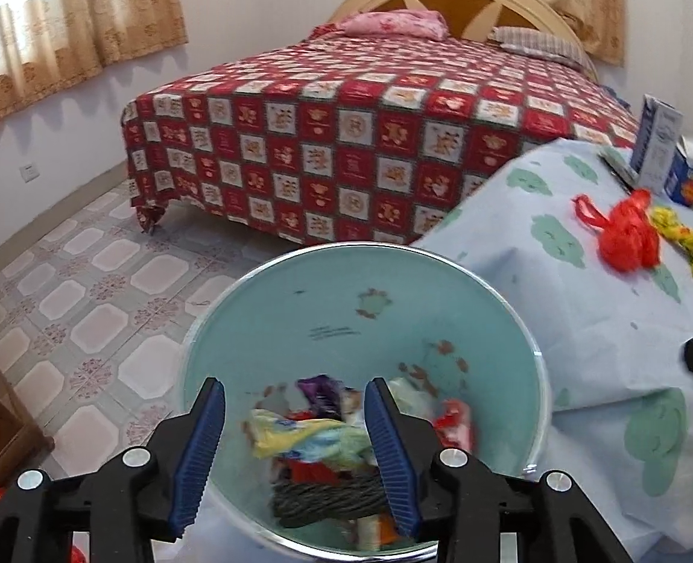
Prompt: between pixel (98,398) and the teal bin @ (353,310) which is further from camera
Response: Pixel (98,398) is the farther one.

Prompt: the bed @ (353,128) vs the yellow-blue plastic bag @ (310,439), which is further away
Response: The bed is the more distant one.

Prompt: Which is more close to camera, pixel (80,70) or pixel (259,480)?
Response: Pixel (259,480) is closer.

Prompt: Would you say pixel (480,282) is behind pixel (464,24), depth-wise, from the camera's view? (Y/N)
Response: N

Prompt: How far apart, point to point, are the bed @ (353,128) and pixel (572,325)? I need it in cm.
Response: 67.5 cm

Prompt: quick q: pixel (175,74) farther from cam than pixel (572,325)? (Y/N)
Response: Y

